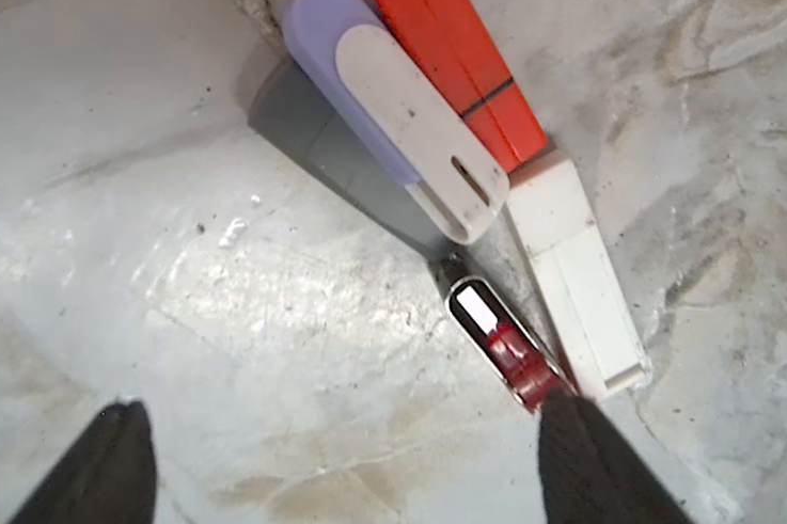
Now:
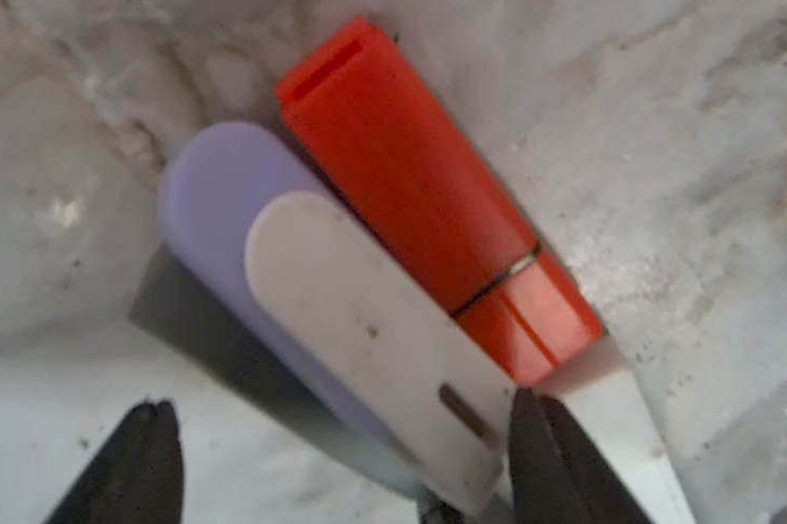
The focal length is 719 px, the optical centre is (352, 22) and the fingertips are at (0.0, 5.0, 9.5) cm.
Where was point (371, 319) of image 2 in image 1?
[410, 105]
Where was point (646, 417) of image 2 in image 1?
[585, 201]
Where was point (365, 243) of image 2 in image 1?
[408, 62]
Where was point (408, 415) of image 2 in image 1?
[432, 170]
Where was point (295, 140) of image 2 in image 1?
out of view
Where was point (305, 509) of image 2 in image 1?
[351, 282]
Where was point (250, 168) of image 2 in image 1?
[341, 4]
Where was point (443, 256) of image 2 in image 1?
[454, 78]
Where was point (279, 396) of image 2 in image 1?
[343, 181]
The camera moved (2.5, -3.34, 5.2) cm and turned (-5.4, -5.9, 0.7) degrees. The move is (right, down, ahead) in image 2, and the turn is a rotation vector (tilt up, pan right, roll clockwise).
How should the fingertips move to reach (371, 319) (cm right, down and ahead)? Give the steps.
Same point in image 1: (410, 105)
Lens distortion: small
Corrected for the turn = (410, 105) rotated by (5.4, 5.9, -0.7) degrees = (485, 36)
Parallax in y = 36 − 319 = -283 px
Pixels from centre = 36 − 22 = 14 px
Depth = (focal length × move down − pixels from centre × move ahead) ÷ parallax = (719 × (-3.34) − 14 × 5.2) ÷ (-283) = (-2401.46 − 72.8) ÷ (-283) = -2474.26 ÷ (-283) = 8.7 cm
Right of the camera ≈ 0.2 cm
Down from the camera ≈ 3.4 cm
From the fingertips = (right, down, depth) − fingertips = (0.2, 3.4, 8.7) − (0.0, 5.0, 9.5) = (0.2, -1.6, -0.8) cm
Between the fingers? no
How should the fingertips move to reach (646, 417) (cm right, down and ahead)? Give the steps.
Same point in image 1: (585, 201)
Lens distortion: small
Corrected for the turn = (585, 201) rotated by (5.4, 5.9, -0.7) degrees = (666, 133)
Parallax in y = 133 − 417 = -284 px
Pixels from centre = 133 − 22 = 111 px
Depth = (focal length × move down − pixels from centre × move ahead) ÷ parallax = (719 × (-3.34) − 111 × 5.2) ÷ (-284) = (-2401.46 − 577.2) ÷ (-284) = -2978.66 ÷ (-284) = 10.5 cm
Right of the camera ≈ 4.3 cm
Down from the camera ≈ 5.4 cm
From the fingertips = (right, down, depth) − fingertips = (4.3, 5.4, 10.5) − (0.0, 5.0, 9.5) = (4.3, 0.4, 1.0) cm
Between the fingers? maybe
